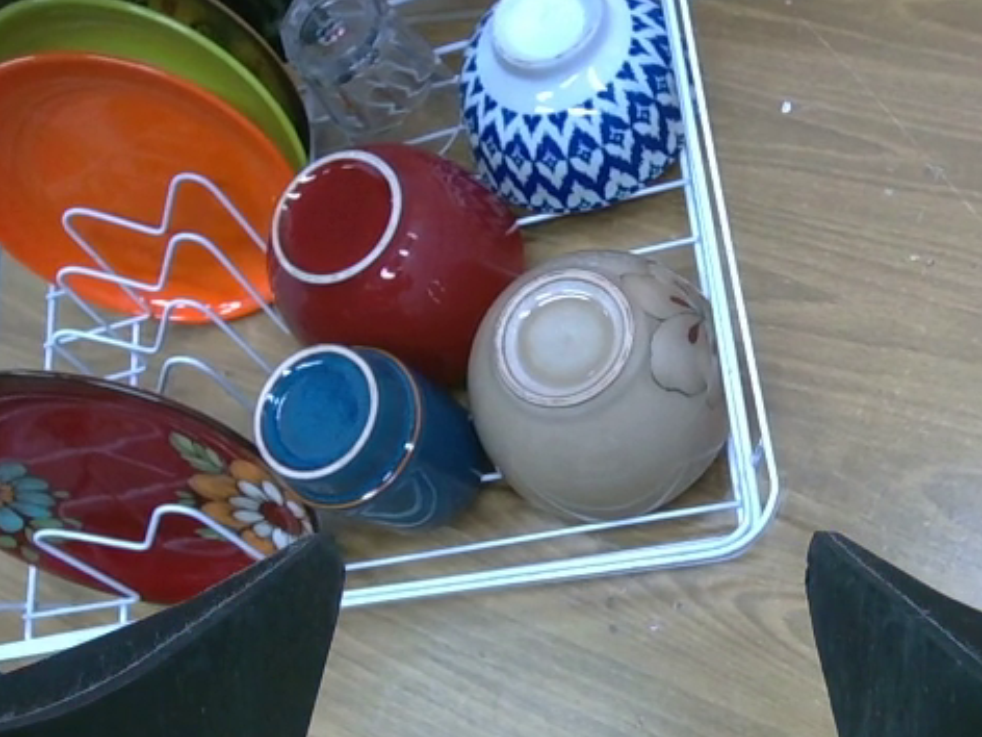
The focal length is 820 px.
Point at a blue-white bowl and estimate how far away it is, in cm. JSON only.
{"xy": [566, 86], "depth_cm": 33.5}
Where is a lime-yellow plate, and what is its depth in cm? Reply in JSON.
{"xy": [53, 23], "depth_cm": 33.5}
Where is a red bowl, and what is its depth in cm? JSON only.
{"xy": [396, 252], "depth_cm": 32.2}
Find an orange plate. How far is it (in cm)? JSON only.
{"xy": [59, 130], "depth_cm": 35.0}
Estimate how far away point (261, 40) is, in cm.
36.1
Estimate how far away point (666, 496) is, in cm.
31.8
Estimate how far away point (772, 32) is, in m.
0.391
